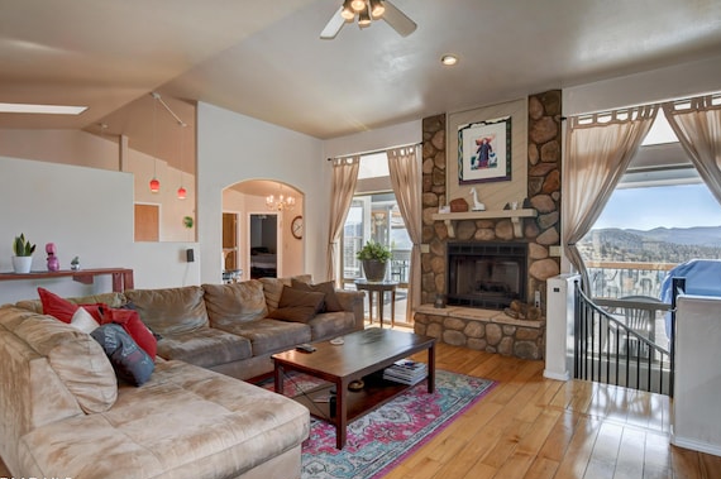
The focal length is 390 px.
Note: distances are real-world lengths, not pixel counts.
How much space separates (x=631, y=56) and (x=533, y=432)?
357 centimetres

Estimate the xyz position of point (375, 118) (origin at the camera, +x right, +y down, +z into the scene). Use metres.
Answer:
(0.21, -1.79, 5.74)

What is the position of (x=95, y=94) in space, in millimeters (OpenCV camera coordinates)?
(-3352, -1840, 4871)

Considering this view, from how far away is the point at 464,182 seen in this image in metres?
5.36

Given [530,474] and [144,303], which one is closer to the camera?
[530,474]

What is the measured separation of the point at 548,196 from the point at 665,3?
2172mm

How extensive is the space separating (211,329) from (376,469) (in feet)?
6.99

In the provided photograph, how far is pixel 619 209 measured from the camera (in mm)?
4483

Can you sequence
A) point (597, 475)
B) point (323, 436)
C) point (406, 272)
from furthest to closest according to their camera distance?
point (406, 272), point (323, 436), point (597, 475)

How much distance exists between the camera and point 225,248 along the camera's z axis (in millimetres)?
10185

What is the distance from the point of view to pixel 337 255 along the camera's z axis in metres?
6.90

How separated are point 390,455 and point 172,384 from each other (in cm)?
137

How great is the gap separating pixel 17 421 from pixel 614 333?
5031 mm

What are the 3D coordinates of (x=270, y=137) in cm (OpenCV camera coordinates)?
(-142, -161, 608)

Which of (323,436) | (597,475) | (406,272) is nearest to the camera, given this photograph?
(597,475)

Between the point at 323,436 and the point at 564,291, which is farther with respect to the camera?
the point at 564,291

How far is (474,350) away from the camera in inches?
186

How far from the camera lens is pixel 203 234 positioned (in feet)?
17.2

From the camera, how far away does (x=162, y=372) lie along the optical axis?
2.46 metres

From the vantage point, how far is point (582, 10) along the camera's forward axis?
9.98ft

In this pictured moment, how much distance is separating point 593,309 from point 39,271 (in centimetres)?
585

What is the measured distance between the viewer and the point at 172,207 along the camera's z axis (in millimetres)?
9176
